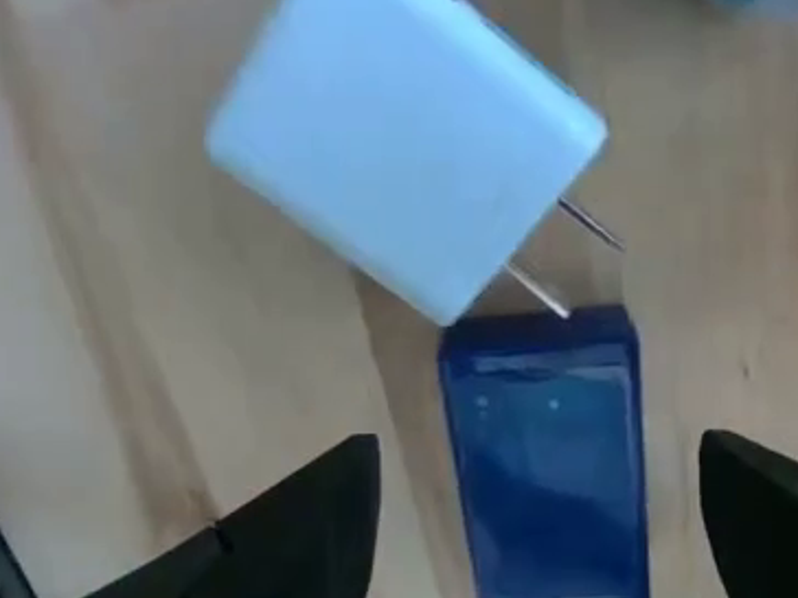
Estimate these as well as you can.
Prompt: The white plug, relative to the gripper: left side or right side?
A) left B) right
Response: A) left

Prompt: how much distance between gripper fingers and the blue block
A) 12 centimetres B) 3 centimetres C) 6 centimetres
Response: B) 3 centimetres

Prompt: Up-down offset from the TCP line to the white plug, per the wrist camera?
A) up 5 centimetres B) down 5 centimetres
Response: A) up 5 centimetres

